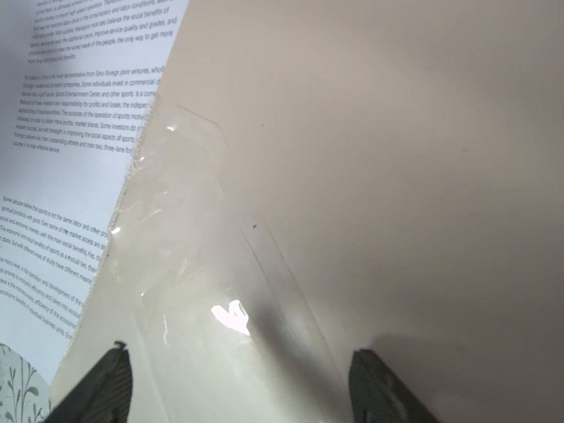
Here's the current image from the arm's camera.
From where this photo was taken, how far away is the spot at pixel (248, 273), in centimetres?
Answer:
It's about 12.1 cm away.
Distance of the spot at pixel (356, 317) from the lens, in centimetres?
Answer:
About 10.5 cm from the camera.
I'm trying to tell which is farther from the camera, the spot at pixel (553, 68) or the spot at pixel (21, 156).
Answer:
The spot at pixel (21, 156) is further away.
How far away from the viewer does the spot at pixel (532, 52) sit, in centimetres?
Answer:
Somewhere near 8.7 cm.
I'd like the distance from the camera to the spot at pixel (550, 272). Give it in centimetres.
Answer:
Somewhere near 8.6 cm.
